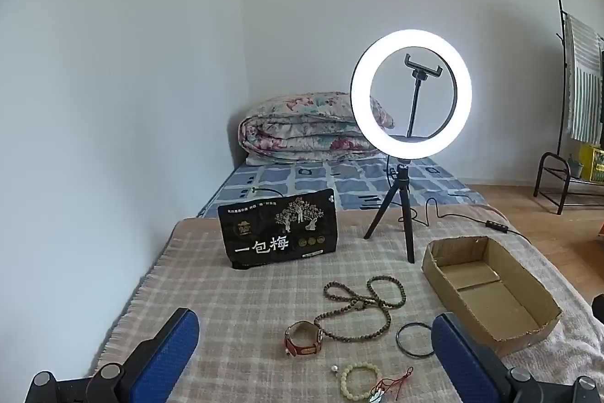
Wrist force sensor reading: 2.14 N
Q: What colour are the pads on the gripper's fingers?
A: Dark blue
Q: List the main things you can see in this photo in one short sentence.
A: There is a bed with a folded floral quilt, a lit ring light on a tripod, a black bag, an open cardboard box, a long beaded string, a red-banded item, a thin dark ring, a pale beaded bracelet and a rack.
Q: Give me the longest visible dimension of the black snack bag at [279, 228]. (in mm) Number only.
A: 238
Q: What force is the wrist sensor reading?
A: 2.14 N
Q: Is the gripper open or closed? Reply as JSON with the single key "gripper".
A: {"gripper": "open"}
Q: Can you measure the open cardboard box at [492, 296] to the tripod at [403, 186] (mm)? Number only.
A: 292
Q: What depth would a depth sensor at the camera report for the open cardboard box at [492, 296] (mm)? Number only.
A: 444
